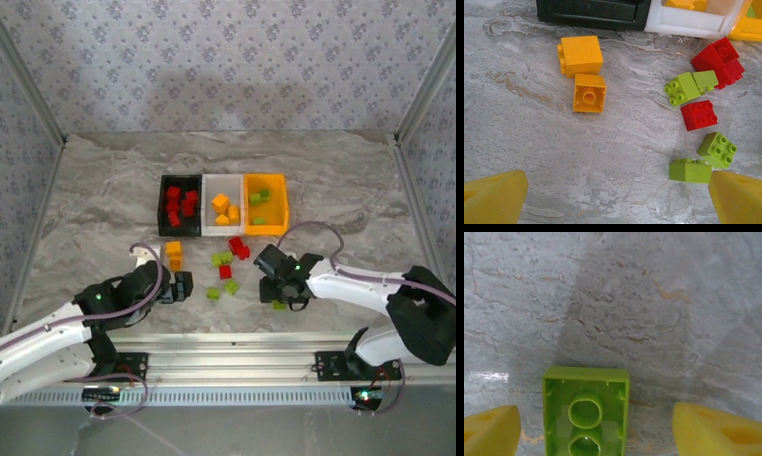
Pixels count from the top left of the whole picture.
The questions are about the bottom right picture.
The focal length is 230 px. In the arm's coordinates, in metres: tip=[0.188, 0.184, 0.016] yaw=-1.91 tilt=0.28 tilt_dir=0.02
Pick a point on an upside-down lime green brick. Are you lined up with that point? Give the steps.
Upside-down lime green brick: pixel (586, 418)
Where the gripper would land: (596, 415)
Gap right in the image ≈ -0.003 m
Gap up in the image ≈ 0.000 m
Image right, in the arm's axes = (cos(yaw), sin(yaw)) = (cos(-1.91), sin(-1.91)) = (-0.333, -0.943)
Image up, in the arm's axes = (-sin(yaw), cos(yaw)) = (0.943, -0.333)
Move = gap right × image right + gap up × image up = -0.003 × (-0.333, -0.943) + 0.000 × (0.943, -0.333) = (0.001, 0.003) m
Target = tip + move = (0.188, 0.184) + (0.001, 0.003) = (0.189, 0.187) m
Length of the move = √(0.001² + 0.003²) = 0.003 m
Lined up (within 0.02 m)? 0.003 < 0.02, so yes
